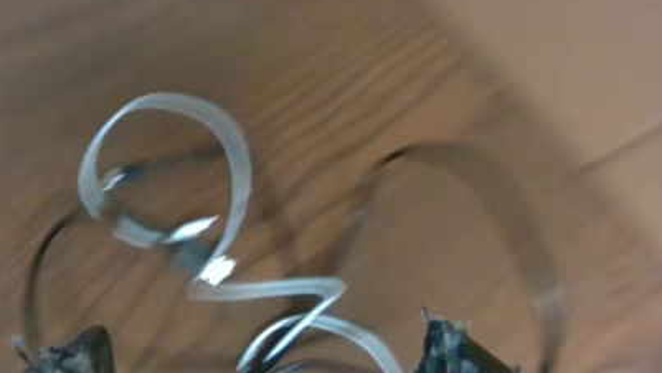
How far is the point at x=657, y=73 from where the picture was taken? About 37.1 centimeters.
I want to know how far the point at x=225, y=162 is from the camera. About 37.1 centimeters.
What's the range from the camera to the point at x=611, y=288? About 40.9 centimeters.
